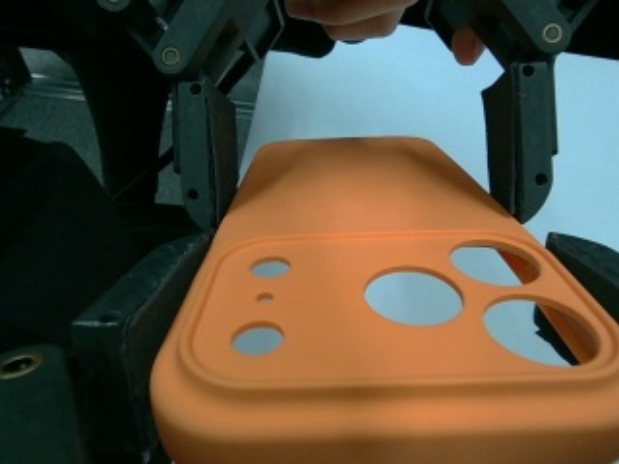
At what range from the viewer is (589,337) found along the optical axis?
0.06 meters

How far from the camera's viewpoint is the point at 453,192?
4.36 inches

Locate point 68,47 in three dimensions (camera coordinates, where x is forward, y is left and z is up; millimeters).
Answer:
(377, 208, 160)

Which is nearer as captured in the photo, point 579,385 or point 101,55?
point 579,385

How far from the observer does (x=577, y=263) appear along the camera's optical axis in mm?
78

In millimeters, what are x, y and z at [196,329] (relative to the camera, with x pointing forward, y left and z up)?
(68, 18, -16)

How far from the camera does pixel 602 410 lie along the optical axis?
0.165ft

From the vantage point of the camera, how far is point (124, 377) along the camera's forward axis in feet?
0.21

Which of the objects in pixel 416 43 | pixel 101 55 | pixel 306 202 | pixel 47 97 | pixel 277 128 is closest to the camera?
pixel 306 202

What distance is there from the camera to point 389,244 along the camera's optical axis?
0.09 metres

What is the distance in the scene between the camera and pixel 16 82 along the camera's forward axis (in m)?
1.37

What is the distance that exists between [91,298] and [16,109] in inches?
54.04

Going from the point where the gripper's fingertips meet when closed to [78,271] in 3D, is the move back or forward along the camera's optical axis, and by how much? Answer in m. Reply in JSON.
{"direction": "forward", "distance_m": 0.150}

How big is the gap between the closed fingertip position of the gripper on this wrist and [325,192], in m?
0.02

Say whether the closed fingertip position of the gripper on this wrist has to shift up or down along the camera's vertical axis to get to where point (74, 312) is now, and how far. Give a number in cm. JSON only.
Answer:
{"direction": "down", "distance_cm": 3.7}

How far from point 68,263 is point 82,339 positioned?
0.738 ft

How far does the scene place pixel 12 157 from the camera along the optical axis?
320 millimetres

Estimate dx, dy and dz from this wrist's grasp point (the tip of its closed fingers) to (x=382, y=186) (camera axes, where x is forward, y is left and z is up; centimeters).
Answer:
(0.7, -0.4, 2.1)

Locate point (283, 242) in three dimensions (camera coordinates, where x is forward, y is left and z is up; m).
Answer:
(0.090, 0.005, -0.002)

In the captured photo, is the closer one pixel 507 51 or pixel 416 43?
pixel 507 51

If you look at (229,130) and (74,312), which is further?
(74,312)

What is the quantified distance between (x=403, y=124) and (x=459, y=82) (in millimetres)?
109

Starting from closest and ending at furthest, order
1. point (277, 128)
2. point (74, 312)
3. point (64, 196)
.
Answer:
point (74, 312) → point (64, 196) → point (277, 128)

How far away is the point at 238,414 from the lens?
5.4cm

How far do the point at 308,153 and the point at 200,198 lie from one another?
65 mm

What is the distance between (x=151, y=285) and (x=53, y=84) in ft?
5.37

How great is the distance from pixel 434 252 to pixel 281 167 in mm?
74
